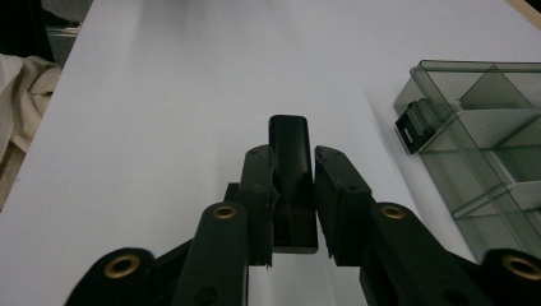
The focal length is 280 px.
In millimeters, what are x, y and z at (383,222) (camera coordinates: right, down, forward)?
(27, 17, 66)

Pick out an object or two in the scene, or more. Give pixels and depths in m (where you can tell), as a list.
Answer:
- small black oblong block (291, 153): 0.096 m
- box (485, 145)

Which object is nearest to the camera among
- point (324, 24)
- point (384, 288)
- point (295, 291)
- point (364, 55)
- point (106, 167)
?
point (384, 288)

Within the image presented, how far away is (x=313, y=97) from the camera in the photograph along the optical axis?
0.214 metres

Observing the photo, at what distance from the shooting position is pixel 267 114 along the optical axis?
0.651 ft

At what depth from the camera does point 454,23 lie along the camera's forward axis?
32.0 centimetres

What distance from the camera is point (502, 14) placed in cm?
34.9

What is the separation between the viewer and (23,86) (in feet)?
0.909

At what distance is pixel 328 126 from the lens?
199 millimetres

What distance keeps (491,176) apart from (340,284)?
0.310 ft

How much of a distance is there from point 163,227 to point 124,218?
0.021 meters

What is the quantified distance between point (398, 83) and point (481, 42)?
14.9cm

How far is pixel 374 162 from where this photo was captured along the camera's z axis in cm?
18.6

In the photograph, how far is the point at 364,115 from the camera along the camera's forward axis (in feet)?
0.692

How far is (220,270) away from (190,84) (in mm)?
177

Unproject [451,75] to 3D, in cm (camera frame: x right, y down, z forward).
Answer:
(13.1, -5.5, 19.9)

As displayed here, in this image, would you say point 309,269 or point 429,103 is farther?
point 429,103

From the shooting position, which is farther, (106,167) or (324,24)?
(324,24)
